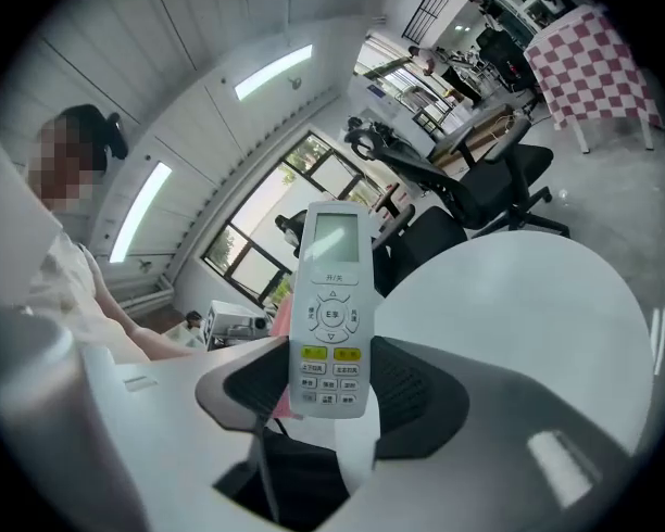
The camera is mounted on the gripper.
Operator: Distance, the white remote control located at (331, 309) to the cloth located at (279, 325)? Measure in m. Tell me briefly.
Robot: ~0.09 metres
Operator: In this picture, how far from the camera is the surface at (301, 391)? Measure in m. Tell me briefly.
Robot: Looks like 0.08 metres.
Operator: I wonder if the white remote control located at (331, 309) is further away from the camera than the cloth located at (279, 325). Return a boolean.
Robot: false
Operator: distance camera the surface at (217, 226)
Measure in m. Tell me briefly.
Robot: 2.76 metres.
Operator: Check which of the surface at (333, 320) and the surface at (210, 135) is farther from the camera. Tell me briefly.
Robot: The surface at (210, 135) is deeper.
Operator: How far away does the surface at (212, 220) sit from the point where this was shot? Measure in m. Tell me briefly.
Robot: Maybe 2.62 metres.
